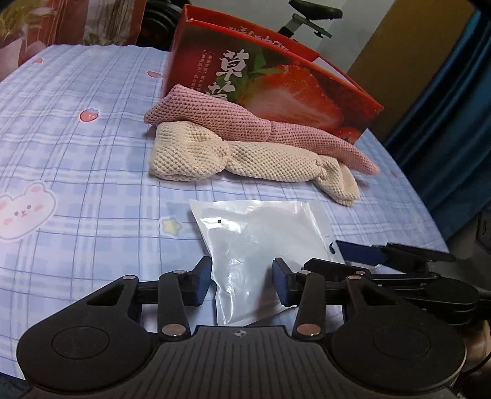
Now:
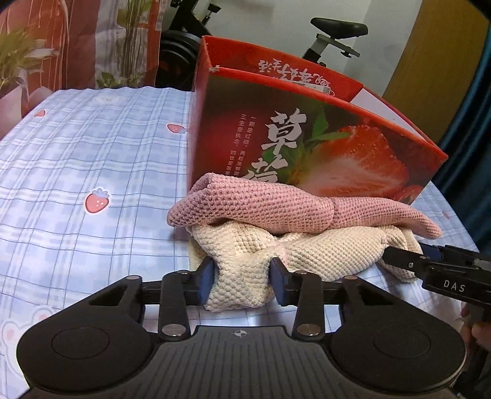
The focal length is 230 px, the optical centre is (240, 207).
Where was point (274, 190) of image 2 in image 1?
[221, 102]
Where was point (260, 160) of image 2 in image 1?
[214, 84]
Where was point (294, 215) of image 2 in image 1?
[236, 123]
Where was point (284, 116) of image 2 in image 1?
[233, 53]
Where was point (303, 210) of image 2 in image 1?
[244, 120]
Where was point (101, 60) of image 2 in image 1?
[90, 23]
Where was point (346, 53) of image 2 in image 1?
[319, 33]
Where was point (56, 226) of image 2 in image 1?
[54, 130]
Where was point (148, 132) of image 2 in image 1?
[131, 75]
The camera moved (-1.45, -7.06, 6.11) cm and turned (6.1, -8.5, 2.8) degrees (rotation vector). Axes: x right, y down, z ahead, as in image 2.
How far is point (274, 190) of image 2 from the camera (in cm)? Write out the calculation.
In image 1: (221, 102)
Lens distortion: too large to triangulate
Estimated depth ≈ 17.0 cm
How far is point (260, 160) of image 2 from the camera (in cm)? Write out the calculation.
In image 1: (214, 84)
Lens distortion: too large to triangulate
Estimated depth ≈ 17.4 cm
